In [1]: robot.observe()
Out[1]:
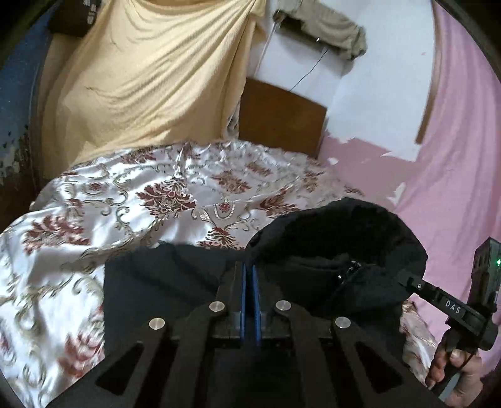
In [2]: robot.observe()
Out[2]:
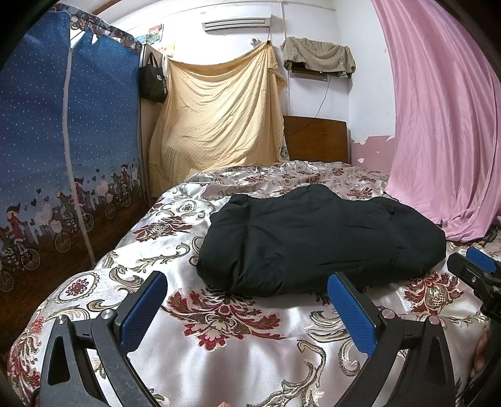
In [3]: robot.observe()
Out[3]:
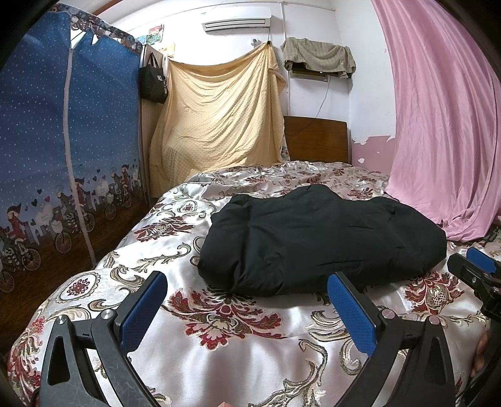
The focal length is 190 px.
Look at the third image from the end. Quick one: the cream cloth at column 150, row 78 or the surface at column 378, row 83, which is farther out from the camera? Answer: The surface at column 378, row 83
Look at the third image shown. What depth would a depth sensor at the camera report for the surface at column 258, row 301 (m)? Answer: ~0.274m
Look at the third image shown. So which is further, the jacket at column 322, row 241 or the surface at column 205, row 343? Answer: The jacket at column 322, row 241
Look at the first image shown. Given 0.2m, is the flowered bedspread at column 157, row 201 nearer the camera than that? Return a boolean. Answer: False
